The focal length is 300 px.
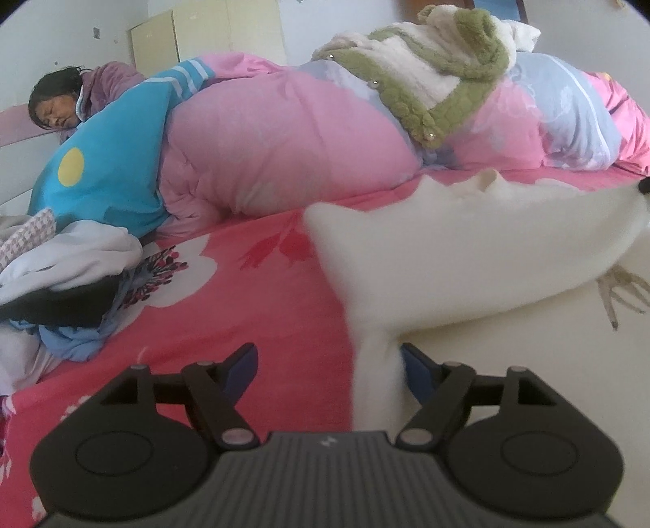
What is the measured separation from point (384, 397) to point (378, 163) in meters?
0.381

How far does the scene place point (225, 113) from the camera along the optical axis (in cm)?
36.8

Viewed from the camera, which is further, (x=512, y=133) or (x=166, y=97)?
(x=512, y=133)

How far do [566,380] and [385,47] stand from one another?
53.1cm

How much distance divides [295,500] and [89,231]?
1.296ft

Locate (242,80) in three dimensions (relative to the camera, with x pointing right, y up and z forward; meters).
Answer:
(-0.136, 0.320, 0.406)

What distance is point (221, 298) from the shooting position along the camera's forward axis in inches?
10.76

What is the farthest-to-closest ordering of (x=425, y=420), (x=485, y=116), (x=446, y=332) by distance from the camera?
(x=485, y=116), (x=446, y=332), (x=425, y=420)

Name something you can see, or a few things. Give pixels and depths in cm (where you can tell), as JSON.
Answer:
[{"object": "person", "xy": [57, 106]}, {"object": "bed", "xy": [243, 304], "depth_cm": 25.9}, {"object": "rolled pink quilt", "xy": [264, 133], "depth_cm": 37.9}]

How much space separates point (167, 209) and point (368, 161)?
12.43 inches

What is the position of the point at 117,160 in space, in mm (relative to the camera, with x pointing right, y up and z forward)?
(-297, 166, 333)

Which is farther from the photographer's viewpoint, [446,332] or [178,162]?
[178,162]

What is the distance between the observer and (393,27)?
403 millimetres

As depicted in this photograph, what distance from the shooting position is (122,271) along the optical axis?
0.270m

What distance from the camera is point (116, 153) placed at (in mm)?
330

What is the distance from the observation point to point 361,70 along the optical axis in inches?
16.49

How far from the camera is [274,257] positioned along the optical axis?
33.1 centimetres

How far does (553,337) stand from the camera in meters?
0.153
